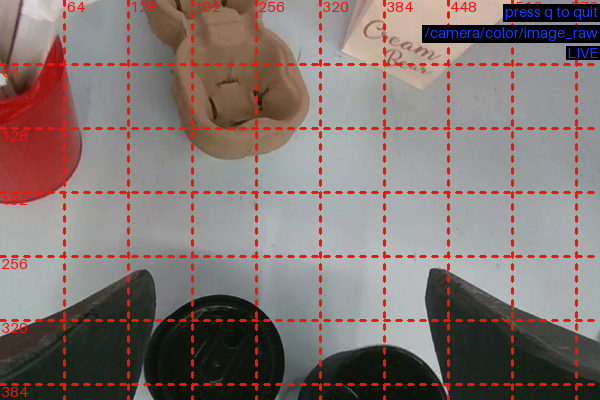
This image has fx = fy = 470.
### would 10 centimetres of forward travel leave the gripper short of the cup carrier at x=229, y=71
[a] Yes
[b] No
[a] Yes

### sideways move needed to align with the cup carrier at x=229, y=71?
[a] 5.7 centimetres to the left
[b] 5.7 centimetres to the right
[a] 5.7 centimetres to the left

